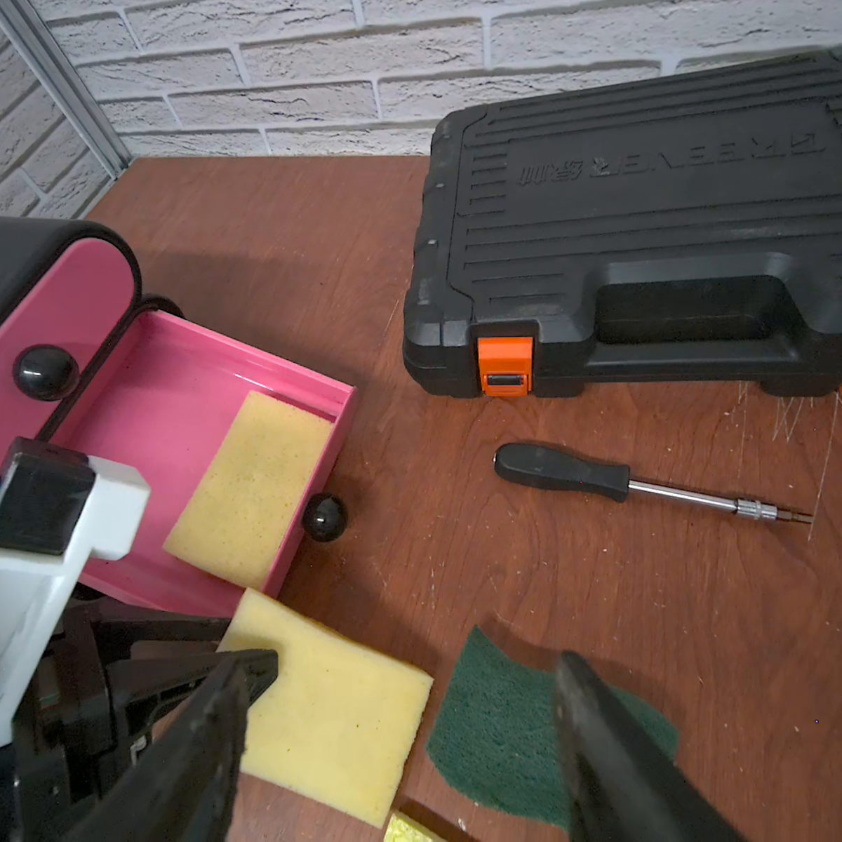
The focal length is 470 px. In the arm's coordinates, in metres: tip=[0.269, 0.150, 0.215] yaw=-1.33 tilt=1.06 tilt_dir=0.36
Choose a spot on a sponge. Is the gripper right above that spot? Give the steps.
Sponge: at (231, 528)
Going straight down, the gripper lands at: (478, 722)
Gap right in the picture ~ -0.152 m
Gap up in the picture ~ 0.103 m
Picture right, in the arm's axes = (cos(yaw), sin(yaw)) = (cos(-1.33), sin(-1.33)) = (0.238, -0.971)
Picture up, in the arm's axes = (-sin(yaw), cos(yaw)) = (0.971, 0.238)
Move = gap right * picture right + gap up * picture up = -0.152 * (0.238, -0.971) + 0.103 * (0.971, 0.238) = (0.064, 0.172) m
Target = tip + move = (0.269, 0.150) + (0.064, 0.172) = (0.333, 0.322) m
Distance to move = sqrt(0.064**2 + 0.172**2) = 0.184 m
Lined up (within 0.02 m)? 0.184 >= 0.02, so no
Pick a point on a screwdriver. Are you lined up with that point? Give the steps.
Screwdriver: at (535, 466)
Going straight down, the gripper lands at: (478, 722)
Gap right in the picture ~ 0.049 m
Gap up in the picture ~ 0.136 m
Picture right, in the arm's axes = (cos(yaw), sin(yaw)) = (cos(-1.33), sin(-1.33)) = (0.238, -0.971)
Picture up, in the arm's axes = (-sin(yaw), cos(yaw)) = (0.971, 0.238)
Move = gap right * picture right + gap up * picture up = 0.049 * (0.238, -0.971) + 0.136 * (0.971, 0.238) = (0.144, -0.015) m
Target = tip + move = (0.269, 0.150) + (0.144, -0.015) = (0.413, 0.135) m
Distance to move = sqrt(0.144**2 + (-0.015)**2) = 0.145 m
Lined up (within 0.02 m)? 0.145 >= 0.02, so no
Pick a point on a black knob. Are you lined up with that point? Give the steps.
Black knob: at (44, 370)
Going straight down, the gripper lands at: (478, 722)
Gap right in the picture ~ -0.219 m
Gap up in the picture ~ 0.154 m
Picture right, in the arm's axes = (cos(yaw), sin(yaw)) = (cos(-1.33), sin(-1.33)) = (0.238, -0.971)
Picture up, in the arm's axes = (-sin(yaw), cos(yaw)) = (0.971, 0.238)
Move = gap right * picture right + gap up * picture up = -0.219 * (0.238, -0.971) + 0.154 * (0.971, 0.238) = (0.097, 0.249) m
Target = tip + move = (0.269, 0.150) + (0.097, 0.249) = (0.366, 0.399) m
Distance to move = sqrt(0.097**2 + 0.249**2) = 0.267 m
Lined up (within 0.02 m)? 0.267 >= 0.02, so no
